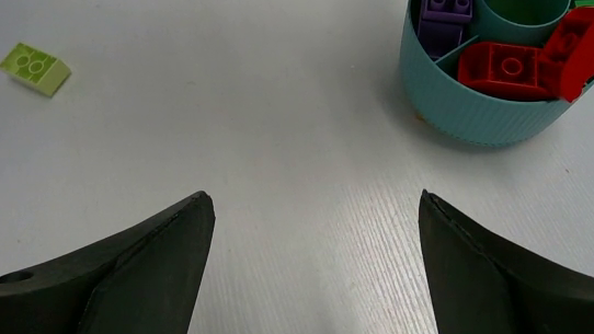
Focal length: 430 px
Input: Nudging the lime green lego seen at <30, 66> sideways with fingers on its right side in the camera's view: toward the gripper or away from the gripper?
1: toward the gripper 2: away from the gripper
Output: 2
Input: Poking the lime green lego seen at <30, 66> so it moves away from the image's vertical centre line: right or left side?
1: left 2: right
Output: 2
